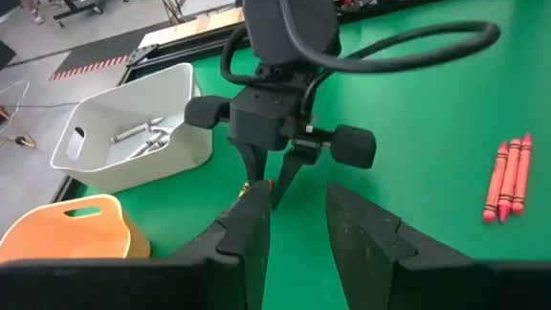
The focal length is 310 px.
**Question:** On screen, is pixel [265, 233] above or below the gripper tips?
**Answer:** below

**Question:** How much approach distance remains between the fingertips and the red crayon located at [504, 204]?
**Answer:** 13.8 cm

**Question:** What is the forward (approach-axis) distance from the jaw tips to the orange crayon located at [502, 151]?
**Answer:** 18.3 cm

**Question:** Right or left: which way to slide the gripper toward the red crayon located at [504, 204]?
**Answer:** right

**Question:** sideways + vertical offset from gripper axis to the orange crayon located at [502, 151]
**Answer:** right: 21.6 cm and down: 5.7 cm

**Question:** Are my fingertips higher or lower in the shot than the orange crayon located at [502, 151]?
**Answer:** lower

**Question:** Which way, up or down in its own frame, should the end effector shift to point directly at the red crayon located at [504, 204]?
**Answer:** down

